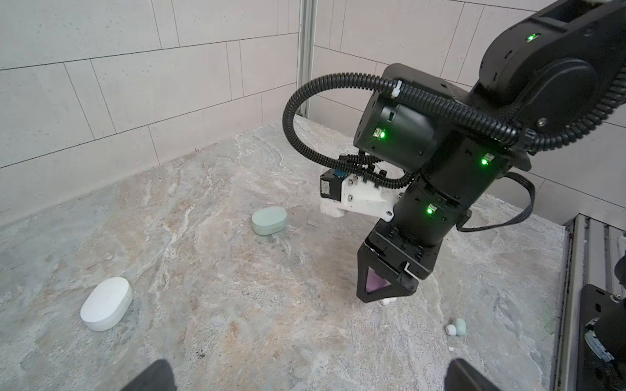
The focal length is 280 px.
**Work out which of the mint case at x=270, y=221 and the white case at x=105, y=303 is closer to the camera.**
the white case

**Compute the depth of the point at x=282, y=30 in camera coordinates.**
around 75.0 cm

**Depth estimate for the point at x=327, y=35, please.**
around 77.2 cm

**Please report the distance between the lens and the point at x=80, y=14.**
around 44.0 cm

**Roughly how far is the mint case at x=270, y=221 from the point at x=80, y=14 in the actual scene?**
around 41.5 cm

